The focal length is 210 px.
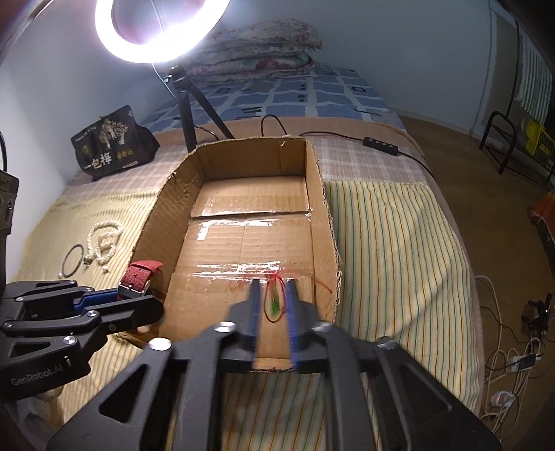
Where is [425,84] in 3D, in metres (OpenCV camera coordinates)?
(1.111, -1.068, 0.973)

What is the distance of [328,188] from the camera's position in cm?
28.1

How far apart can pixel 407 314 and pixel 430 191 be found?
19.1 centimetres

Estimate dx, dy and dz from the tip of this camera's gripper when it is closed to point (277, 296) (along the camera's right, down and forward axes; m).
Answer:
(0.003, 0.024, 0.062)

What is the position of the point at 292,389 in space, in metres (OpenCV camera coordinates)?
(0.016, 0.133, 0.143)

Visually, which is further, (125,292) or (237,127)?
(237,127)

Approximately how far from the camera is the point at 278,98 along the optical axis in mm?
625

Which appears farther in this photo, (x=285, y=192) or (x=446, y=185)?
(x=446, y=185)

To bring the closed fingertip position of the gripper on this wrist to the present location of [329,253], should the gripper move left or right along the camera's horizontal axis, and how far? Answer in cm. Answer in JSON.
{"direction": "right", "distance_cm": 4.2}

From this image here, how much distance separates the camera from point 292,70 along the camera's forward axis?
2.670 ft

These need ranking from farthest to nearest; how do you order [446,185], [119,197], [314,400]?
[446,185] > [119,197] > [314,400]

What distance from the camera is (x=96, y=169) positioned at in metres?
0.392

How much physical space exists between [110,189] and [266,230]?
38.4cm

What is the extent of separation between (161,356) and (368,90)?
3.277 ft

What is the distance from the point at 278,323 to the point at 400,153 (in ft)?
1.177

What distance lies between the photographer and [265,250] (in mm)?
229

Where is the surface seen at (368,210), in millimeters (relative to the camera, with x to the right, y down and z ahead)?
(120, -26, 248)

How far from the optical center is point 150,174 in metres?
0.372

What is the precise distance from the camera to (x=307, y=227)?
0.793 feet

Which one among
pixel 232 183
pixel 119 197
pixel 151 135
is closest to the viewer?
pixel 232 183

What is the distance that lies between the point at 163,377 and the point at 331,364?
5.2cm

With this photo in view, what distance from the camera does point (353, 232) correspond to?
0.232 m

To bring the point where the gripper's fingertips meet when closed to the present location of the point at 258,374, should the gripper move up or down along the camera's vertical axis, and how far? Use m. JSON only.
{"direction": "down", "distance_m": 0.087}

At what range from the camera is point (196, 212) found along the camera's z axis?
0.888ft

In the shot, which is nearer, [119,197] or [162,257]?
[162,257]

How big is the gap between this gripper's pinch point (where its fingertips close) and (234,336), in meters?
0.058

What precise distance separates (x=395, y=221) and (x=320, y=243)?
11.5 cm
